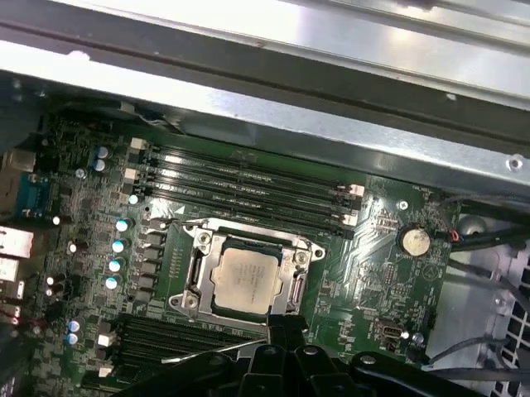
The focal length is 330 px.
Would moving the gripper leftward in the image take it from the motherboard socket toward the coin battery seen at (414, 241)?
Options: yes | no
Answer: no
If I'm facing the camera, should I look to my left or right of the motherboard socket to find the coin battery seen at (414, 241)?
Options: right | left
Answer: left
